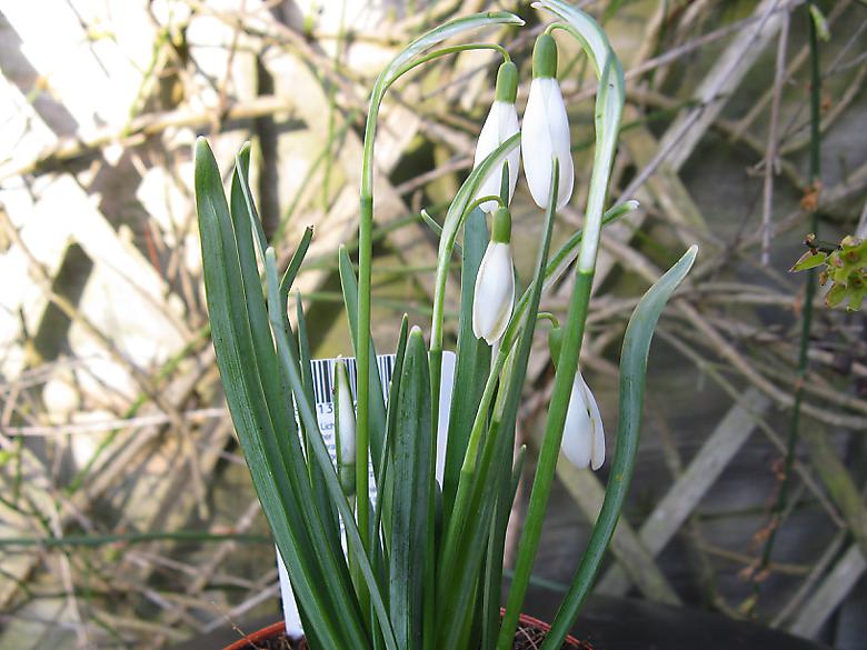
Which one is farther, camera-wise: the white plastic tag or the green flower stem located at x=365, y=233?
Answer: white plastic tag
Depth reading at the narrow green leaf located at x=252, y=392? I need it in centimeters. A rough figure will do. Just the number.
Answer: 24
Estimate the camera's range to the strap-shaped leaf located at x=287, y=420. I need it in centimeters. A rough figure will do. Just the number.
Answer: 25
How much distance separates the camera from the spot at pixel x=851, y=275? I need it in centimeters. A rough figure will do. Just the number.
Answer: 23
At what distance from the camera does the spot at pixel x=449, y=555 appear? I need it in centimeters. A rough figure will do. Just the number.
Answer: 25
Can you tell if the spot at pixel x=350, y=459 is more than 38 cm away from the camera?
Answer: no
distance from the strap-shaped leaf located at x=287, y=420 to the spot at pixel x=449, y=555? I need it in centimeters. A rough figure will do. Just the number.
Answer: 5
